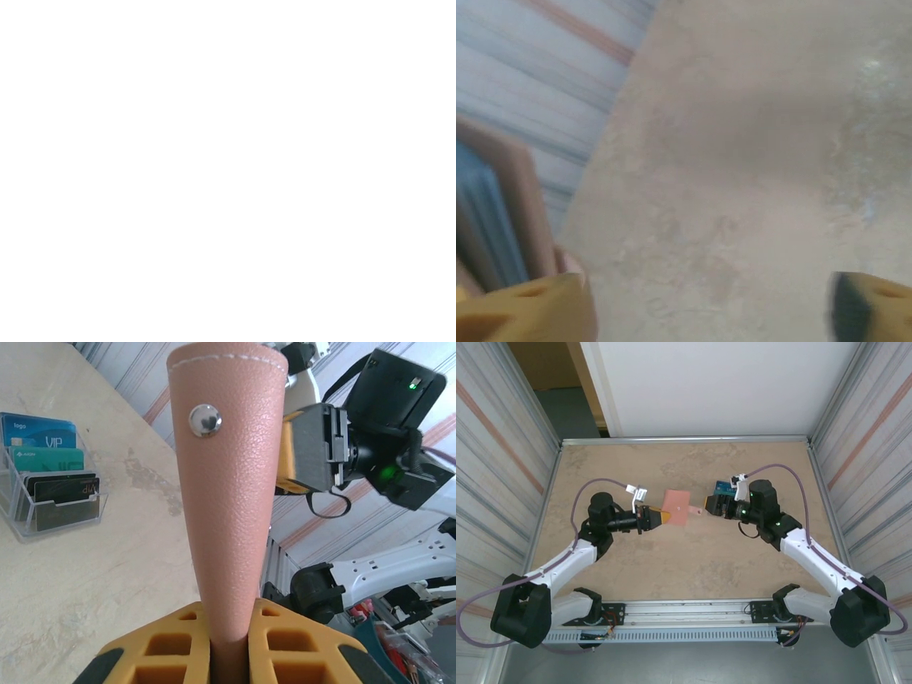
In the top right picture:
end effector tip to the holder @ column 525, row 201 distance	7 cm
